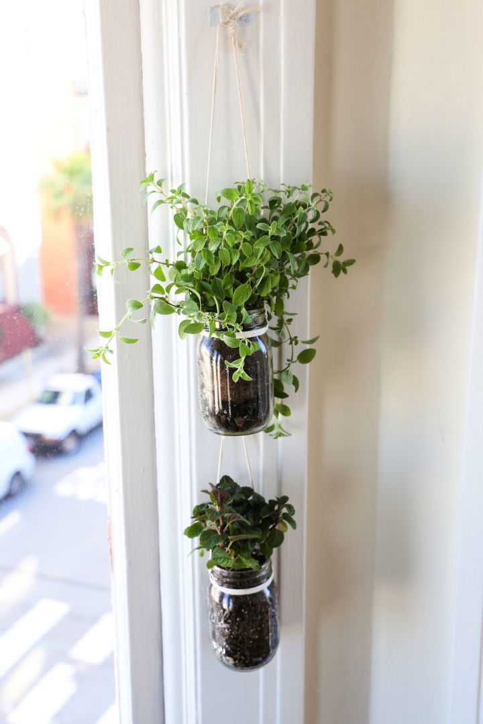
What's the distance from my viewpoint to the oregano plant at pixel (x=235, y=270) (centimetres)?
About 108.8 cm
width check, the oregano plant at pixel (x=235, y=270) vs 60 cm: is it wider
Nope
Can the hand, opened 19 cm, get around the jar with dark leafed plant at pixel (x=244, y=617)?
Yep
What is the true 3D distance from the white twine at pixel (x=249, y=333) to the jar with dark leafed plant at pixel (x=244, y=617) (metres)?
About 0.329 m
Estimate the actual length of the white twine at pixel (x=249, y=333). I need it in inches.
About 24.7 in
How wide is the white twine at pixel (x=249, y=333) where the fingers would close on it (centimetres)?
About 5.4 cm
